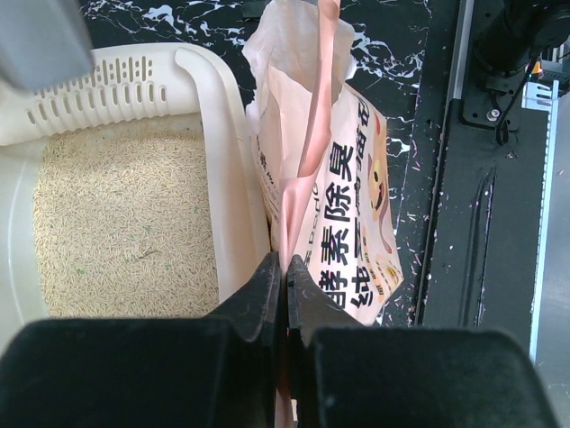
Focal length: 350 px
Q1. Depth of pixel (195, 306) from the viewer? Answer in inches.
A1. around 15.1in

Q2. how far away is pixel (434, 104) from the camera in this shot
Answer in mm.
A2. around 452mm

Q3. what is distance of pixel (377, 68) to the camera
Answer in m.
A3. around 0.446m

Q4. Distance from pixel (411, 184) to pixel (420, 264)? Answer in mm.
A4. around 99mm

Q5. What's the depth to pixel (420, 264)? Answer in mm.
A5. around 416mm

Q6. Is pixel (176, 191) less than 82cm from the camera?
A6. yep

